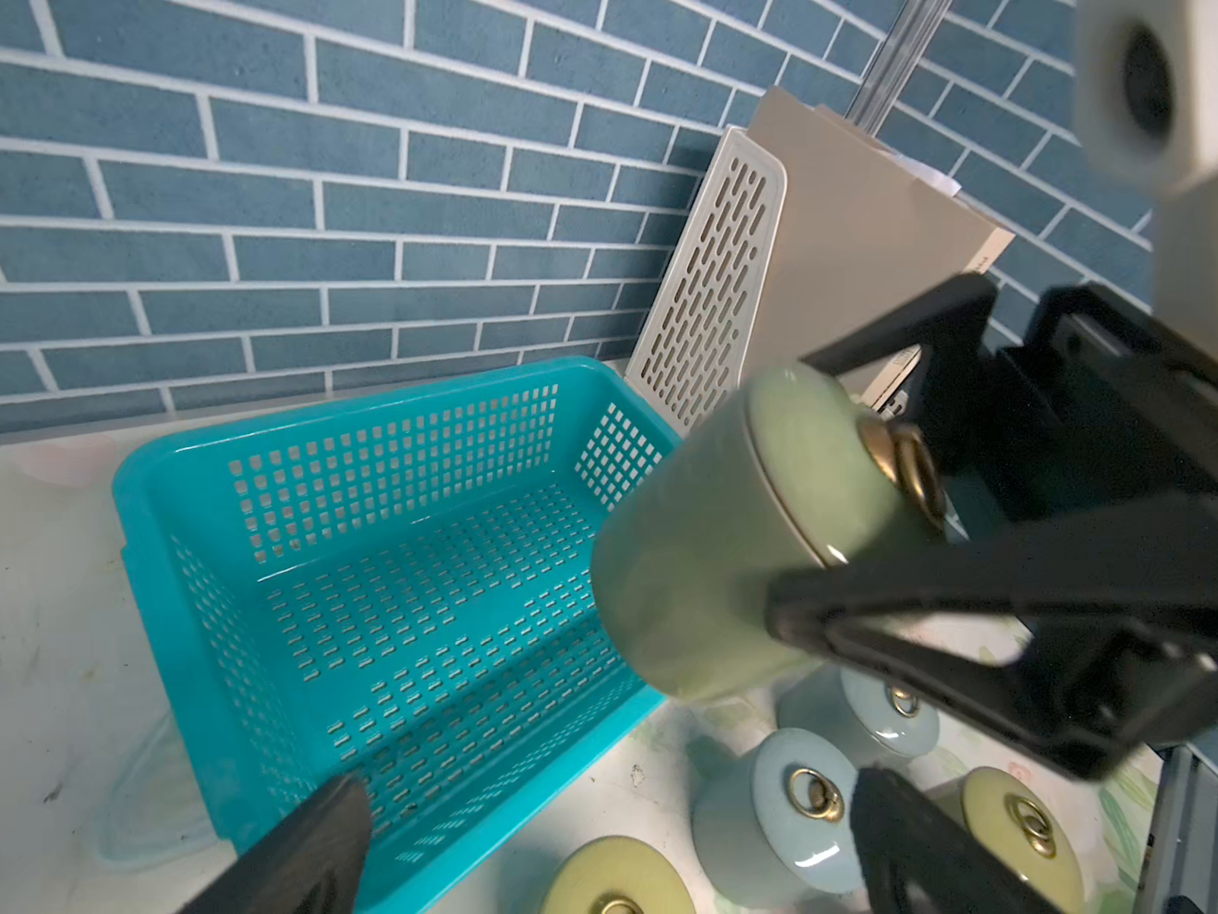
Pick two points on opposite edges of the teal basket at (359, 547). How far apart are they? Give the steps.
Actual span ≈ 27.0 cm
Edge pixels: (380, 395), (472, 866)
Apparent span = √((472 − 380)² + (866 − 395)²) = 480 px
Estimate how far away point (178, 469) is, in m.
0.285
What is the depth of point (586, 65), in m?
0.436
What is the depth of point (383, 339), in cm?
50.6
